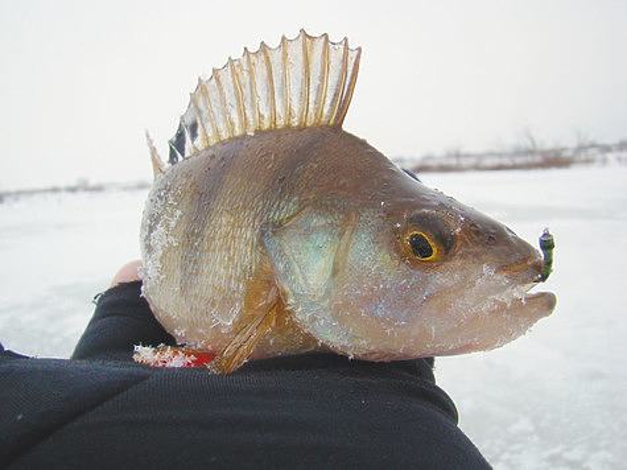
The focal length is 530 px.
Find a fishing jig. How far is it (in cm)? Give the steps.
Position in the image: (547, 254)
Endpoints: (544, 281), (548, 229)
Span in pixels = √((548 - 544)² + (281 - 229)²) = 52 px
Actual span ≈ 1.4 cm
Depth = focal length · actual span / span in pixels = 530 · 1.4 / 52 = 14.3 cm
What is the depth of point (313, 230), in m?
0.155
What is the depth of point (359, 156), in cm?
16.7
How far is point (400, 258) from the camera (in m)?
0.143
